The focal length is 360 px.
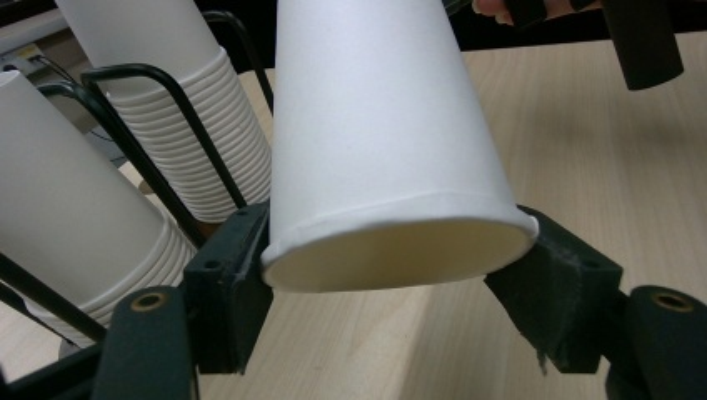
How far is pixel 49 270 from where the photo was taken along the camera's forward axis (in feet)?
0.49

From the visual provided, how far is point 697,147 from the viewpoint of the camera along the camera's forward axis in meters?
0.22

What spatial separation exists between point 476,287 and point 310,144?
151 mm

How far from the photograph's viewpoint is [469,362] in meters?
0.16

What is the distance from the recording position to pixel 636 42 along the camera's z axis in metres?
0.20

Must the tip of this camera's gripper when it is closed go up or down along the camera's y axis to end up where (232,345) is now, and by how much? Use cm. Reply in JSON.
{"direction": "down", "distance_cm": 2.1}

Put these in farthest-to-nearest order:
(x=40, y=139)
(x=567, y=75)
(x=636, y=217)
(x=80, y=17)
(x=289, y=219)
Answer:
(x=567, y=75), (x=636, y=217), (x=80, y=17), (x=40, y=139), (x=289, y=219)

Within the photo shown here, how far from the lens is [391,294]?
195 mm

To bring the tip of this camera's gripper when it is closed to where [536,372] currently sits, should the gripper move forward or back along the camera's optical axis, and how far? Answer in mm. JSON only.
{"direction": "forward", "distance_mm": 38}

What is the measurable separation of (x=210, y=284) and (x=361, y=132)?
0.125ft

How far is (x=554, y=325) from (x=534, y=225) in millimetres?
20

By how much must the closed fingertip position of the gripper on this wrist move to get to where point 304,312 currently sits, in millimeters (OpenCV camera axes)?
(-37, 56, 87)

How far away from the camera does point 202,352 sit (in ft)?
0.23

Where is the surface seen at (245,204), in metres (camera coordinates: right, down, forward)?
(-0.069, 0.003, 0.236)

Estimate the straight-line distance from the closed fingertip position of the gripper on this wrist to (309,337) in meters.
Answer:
0.10

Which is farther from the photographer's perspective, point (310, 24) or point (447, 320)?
point (447, 320)

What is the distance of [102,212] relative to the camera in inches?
6.30

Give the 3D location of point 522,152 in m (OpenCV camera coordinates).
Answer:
(0.122, -0.034, 0.257)

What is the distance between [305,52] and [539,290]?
68 mm

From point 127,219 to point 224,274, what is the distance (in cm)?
13.4

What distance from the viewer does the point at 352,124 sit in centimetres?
6.3

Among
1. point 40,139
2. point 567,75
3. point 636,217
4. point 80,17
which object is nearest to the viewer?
point 40,139

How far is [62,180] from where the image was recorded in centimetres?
14.7

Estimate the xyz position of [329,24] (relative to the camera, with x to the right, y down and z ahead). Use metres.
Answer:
(-0.005, -0.035, 0.072)

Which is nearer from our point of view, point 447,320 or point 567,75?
point 447,320

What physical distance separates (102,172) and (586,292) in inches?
7.41
